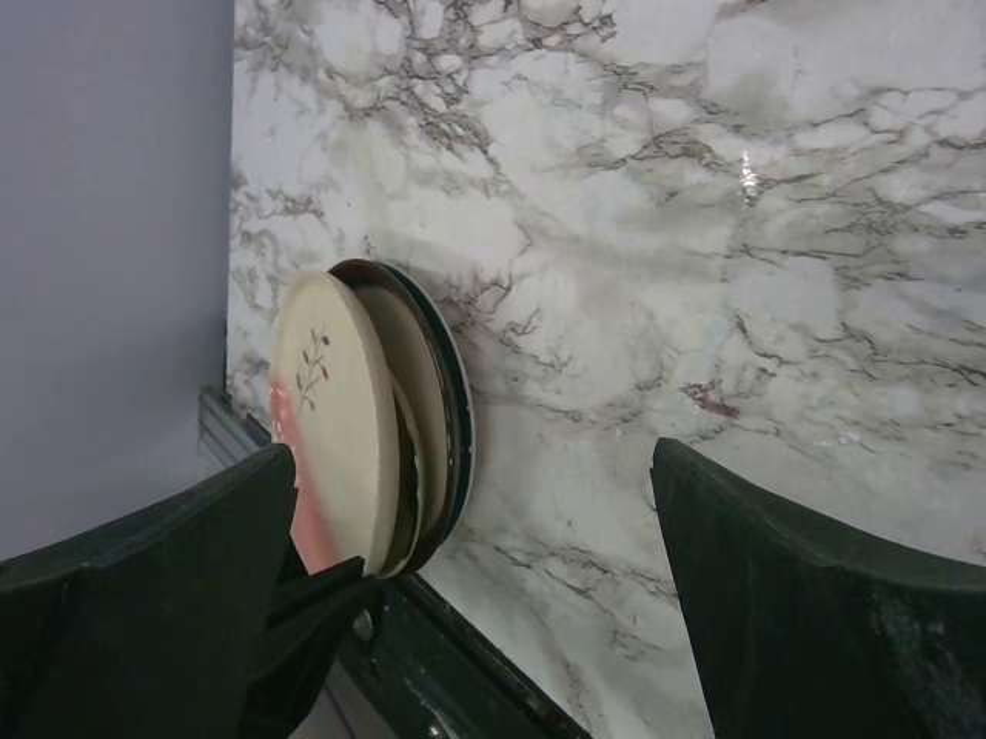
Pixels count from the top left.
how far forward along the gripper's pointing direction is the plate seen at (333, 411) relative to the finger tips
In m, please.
0.142
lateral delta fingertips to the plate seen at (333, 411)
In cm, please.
left: 9.4
